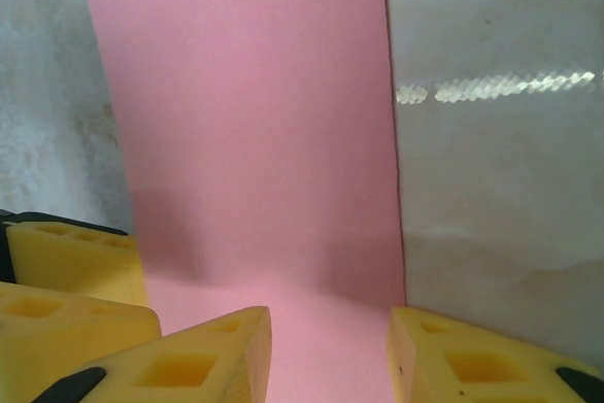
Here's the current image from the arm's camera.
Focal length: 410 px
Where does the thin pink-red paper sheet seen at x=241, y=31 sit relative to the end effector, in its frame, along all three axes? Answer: 2.3 centimetres to the left, 6.0 centimetres up and 4.1 centimetres forward
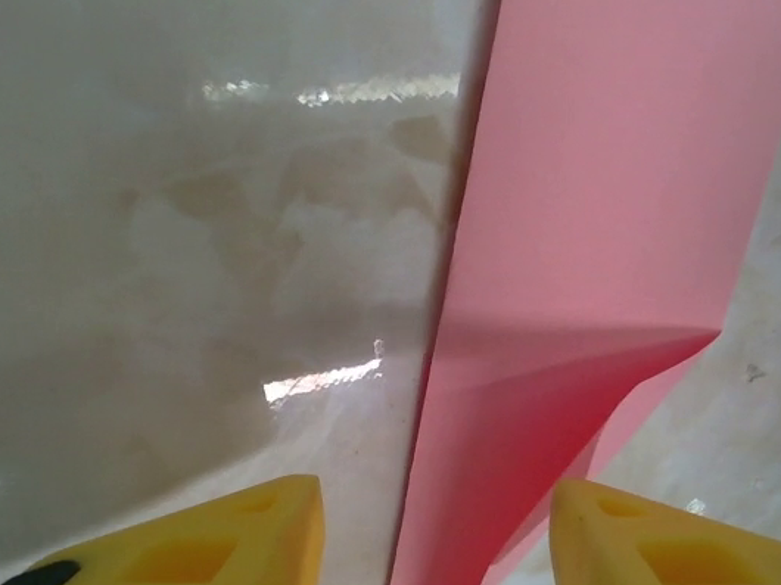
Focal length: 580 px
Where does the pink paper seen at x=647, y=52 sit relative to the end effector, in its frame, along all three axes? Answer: 4.3 centimetres to the right, 6.4 centimetres up and 6.0 centimetres forward
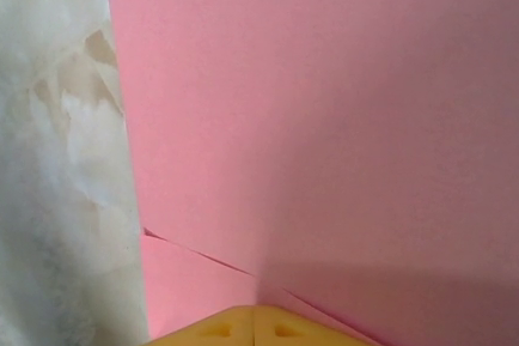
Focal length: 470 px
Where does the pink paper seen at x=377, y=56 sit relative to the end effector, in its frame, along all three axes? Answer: 1.6 centimetres to the right, 5.6 centimetres up and 0.6 centimetres back
